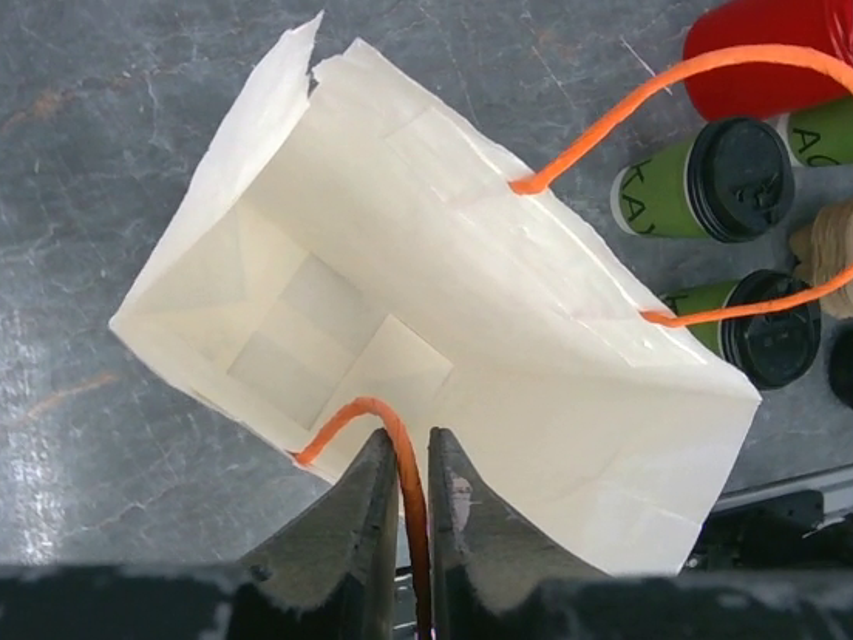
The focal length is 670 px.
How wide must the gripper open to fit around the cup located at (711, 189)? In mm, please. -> around 80 mm
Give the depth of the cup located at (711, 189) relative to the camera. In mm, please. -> around 456 mm
